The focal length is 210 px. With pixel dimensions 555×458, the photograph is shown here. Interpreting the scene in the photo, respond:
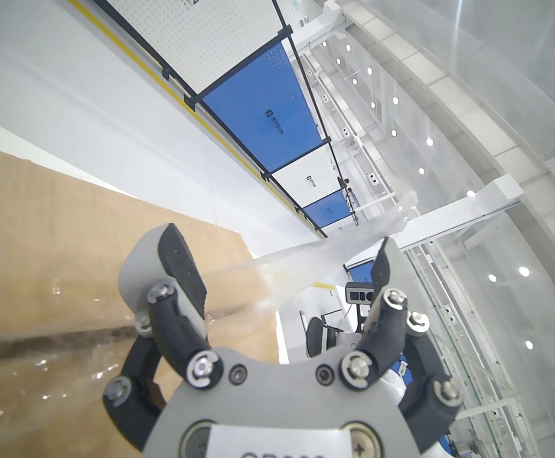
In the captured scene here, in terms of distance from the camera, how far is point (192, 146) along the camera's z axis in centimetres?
169.2

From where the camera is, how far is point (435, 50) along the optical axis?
407.9 centimetres

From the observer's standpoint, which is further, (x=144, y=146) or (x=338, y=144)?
(x=338, y=144)

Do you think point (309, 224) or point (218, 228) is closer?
point (218, 228)

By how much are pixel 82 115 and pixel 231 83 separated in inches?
51.35

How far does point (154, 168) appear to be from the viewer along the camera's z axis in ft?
4.122

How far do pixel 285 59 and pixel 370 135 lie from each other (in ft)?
18.073

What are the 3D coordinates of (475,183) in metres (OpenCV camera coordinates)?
(4.234, -0.992, 4.258)

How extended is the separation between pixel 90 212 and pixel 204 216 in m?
1.431

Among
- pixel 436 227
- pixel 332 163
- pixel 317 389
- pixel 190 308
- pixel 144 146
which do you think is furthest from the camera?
pixel 436 227

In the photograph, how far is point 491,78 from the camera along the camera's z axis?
11.161 feet

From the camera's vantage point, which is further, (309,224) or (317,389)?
(309,224)

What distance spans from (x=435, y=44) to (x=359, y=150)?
2.893 m

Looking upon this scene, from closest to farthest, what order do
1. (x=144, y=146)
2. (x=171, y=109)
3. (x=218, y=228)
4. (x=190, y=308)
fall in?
(x=190, y=308) < (x=218, y=228) < (x=144, y=146) < (x=171, y=109)

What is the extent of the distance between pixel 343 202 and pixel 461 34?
3952 millimetres

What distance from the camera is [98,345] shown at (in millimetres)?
110

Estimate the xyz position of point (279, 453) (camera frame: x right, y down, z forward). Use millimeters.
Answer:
(0, 51, 44)

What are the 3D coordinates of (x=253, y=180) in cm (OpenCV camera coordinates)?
(-33.2, -62.2, 261.4)

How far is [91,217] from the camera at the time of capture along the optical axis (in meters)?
0.143

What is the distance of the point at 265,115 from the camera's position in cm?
218.1

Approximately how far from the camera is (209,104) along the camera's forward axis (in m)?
1.965

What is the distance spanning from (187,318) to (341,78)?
8294 mm

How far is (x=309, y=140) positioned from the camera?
257.9cm
